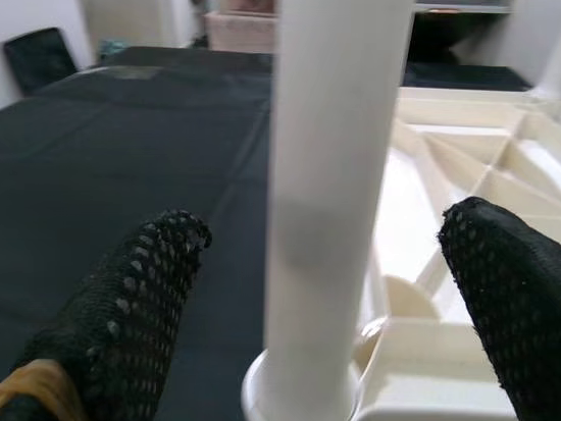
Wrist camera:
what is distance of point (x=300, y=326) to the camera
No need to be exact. The photo places point (x=300, y=326) at a depth of 7 inches.
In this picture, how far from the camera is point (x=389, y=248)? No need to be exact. The estimated depth of point (x=389, y=248) from the camera is 12 inches.
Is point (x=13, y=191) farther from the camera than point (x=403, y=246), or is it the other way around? Of point (x=13, y=191) and point (x=403, y=246), the one farther from the camera is point (x=13, y=191).
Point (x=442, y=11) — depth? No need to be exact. Seen from the camera, point (x=442, y=11) lies at a depth of 33 inches.
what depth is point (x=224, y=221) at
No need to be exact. The z-distance from the camera to point (x=224, y=221) is 15 inches.
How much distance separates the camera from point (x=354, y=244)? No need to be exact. The camera sees point (x=354, y=244) at a depth of 6 inches.
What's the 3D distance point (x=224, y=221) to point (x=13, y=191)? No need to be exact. The distance from point (x=224, y=221) to point (x=13, y=191) is 9 inches.
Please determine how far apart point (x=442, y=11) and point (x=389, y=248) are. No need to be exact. A string stretched from point (x=442, y=11) to point (x=389, y=248) would measure 29 inches.
